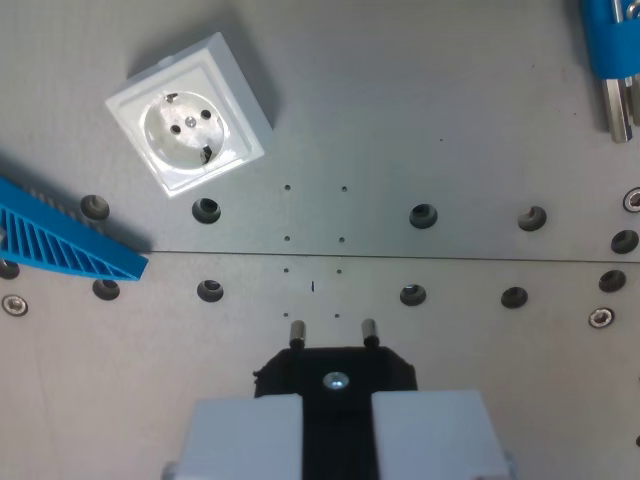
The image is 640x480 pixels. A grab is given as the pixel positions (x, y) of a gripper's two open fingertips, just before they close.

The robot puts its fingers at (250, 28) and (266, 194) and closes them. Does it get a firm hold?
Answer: No

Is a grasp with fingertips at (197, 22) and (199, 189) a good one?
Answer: Yes

